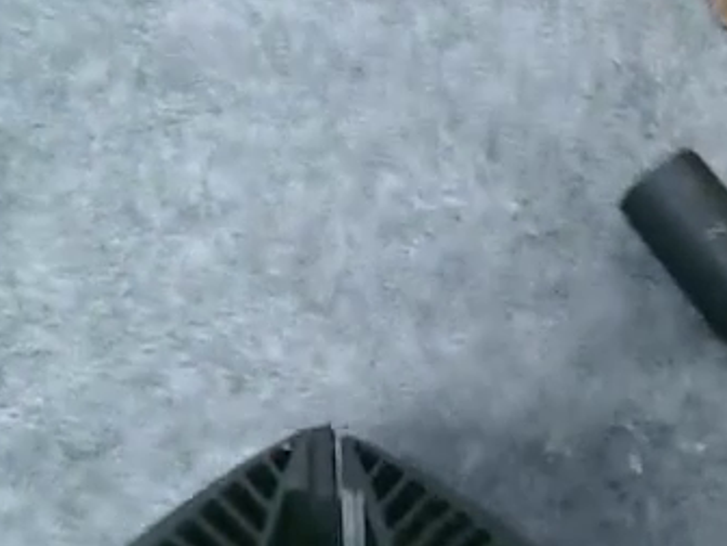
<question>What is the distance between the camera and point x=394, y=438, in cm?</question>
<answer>17.4</answer>
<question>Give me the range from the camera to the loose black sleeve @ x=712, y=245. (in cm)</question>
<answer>17.4</answer>
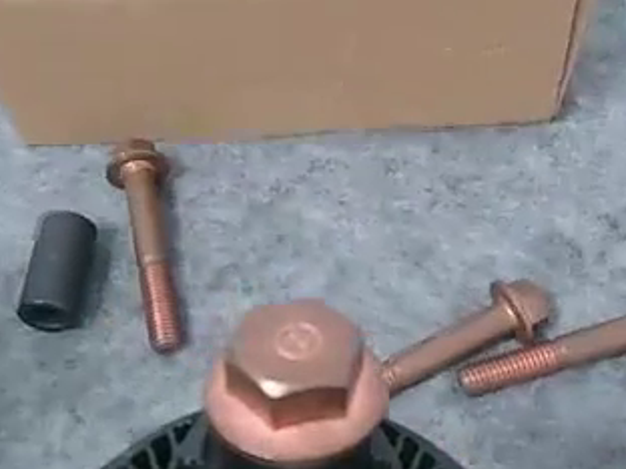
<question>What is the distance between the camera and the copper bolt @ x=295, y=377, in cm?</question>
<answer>10.2</answer>
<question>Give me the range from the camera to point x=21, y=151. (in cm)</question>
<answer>32.3</answer>
